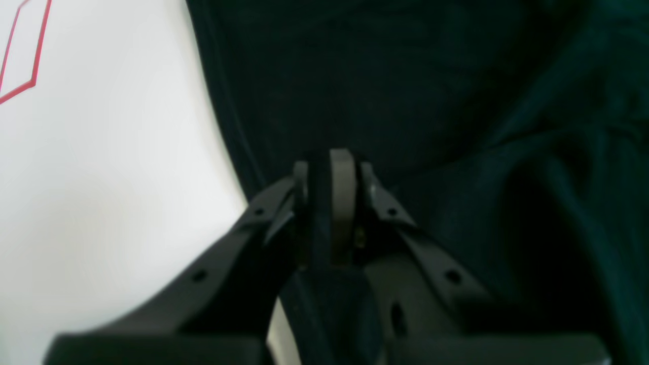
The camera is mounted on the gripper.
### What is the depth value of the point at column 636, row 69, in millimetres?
about 165 millimetres

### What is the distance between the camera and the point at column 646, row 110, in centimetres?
about 16.4 centimetres

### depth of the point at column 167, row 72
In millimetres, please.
about 246 millimetres

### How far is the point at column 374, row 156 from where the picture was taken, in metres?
about 0.190 metres

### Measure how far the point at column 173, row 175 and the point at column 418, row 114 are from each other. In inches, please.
about 7.8 inches

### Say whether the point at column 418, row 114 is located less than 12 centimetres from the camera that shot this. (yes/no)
no

